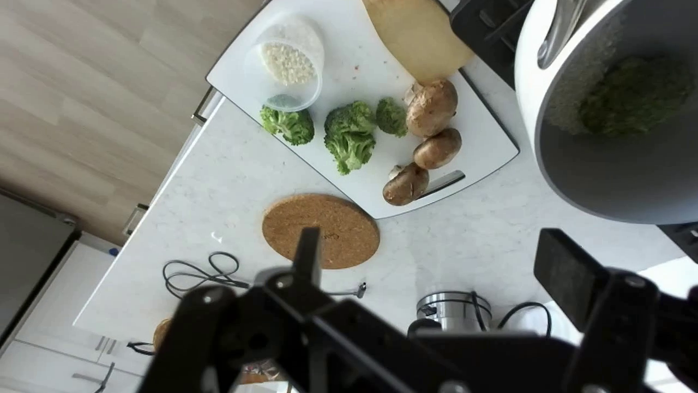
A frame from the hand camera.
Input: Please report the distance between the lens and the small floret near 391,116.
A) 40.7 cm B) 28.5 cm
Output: A) 40.7 cm
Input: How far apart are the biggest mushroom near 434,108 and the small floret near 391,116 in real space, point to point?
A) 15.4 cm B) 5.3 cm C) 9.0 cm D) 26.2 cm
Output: B) 5.3 cm
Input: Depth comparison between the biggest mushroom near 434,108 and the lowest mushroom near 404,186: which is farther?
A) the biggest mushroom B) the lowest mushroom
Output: B) the lowest mushroom
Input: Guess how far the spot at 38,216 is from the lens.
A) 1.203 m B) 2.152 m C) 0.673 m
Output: B) 2.152 m
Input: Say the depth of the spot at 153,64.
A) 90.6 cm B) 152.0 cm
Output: B) 152.0 cm
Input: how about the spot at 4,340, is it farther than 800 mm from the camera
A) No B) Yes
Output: B) Yes
